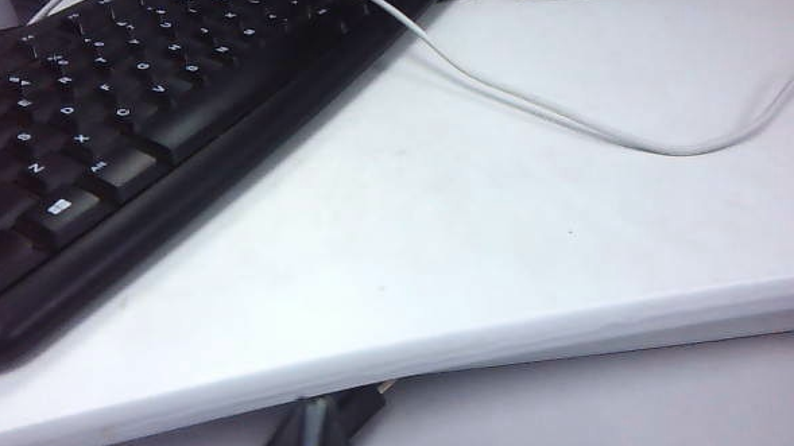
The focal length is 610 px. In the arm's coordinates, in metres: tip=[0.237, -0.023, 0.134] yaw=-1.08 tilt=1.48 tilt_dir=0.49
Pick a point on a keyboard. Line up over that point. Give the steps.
Keyboard: pixel (162, 90)
Spot straight below the gripper: below the image
Offset right in the image ~ -0.074 m
Offset up in the image ~ 0.151 m
Image right, in the arm's axes = (cos(yaw), sin(yaw)) = (cos(-1.08), sin(-1.08)) = (0.471, -0.882)
Image up, in the arm's axes = (-sin(yaw), cos(yaw)) = (0.882, 0.471)
Move = offset right * image right + offset up * image up = -0.074 * (0.471, -0.882) + 0.151 * (0.882, 0.471) = (0.098, 0.136) m
New position = tip + move = (0.237, -0.023) + (0.098, 0.136) = (0.335, 0.113) m
Length of the move = sqrt(0.098**2 + 0.136**2) = 0.168 m
Lined up before moving (within 0.02 m)? 0.168 >= 0.02, so no
